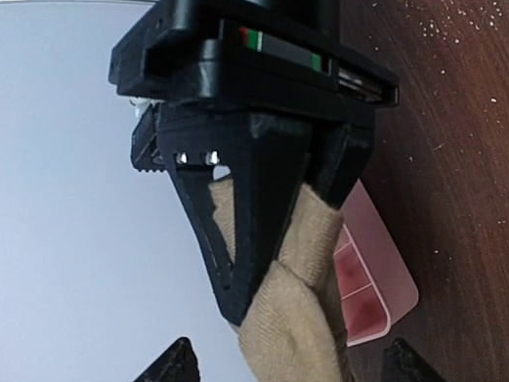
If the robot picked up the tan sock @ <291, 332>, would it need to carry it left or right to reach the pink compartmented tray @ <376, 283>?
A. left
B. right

B

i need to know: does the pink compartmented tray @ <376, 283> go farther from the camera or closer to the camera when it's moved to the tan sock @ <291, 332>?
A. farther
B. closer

B

